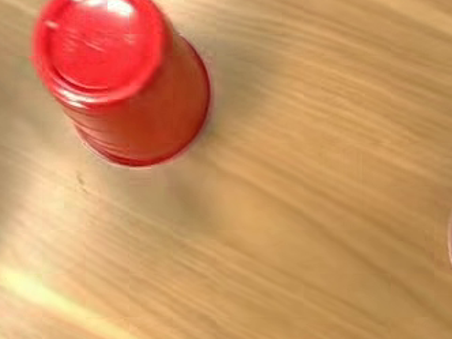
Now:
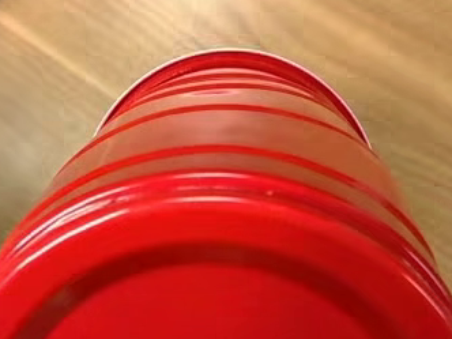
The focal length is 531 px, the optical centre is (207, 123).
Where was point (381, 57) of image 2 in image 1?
out of view
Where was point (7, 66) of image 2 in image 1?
out of view
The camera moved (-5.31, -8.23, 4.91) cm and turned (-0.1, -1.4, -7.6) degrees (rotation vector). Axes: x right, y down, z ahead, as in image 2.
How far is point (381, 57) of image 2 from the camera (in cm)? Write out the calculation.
In image 1: out of view, so can't triangulate
Estimated depth ~ 31.7 cm
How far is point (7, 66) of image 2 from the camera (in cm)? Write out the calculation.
In image 1: out of view, so can't triangulate
Estimated depth ~ 33.0 cm
